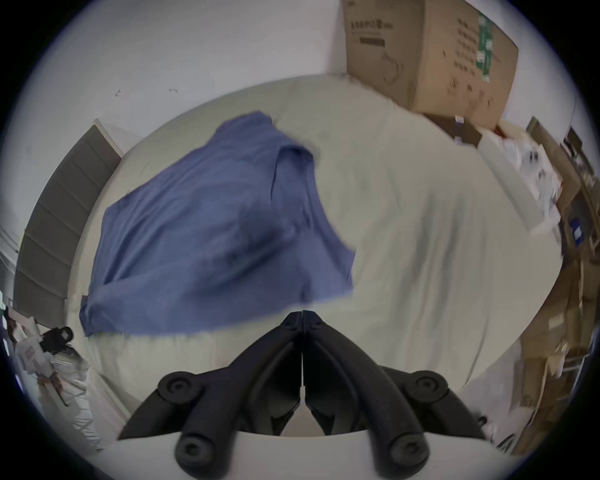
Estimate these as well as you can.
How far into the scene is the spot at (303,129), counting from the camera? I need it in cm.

Around 34.4 cm.

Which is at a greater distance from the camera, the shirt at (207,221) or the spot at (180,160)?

The spot at (180,160).

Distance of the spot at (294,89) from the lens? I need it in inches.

Around 20.2 in.

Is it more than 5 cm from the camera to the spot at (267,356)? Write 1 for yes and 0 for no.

1

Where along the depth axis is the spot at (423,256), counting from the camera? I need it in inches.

Around 7.4 in.

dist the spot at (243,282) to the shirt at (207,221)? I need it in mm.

Around 125 mm.

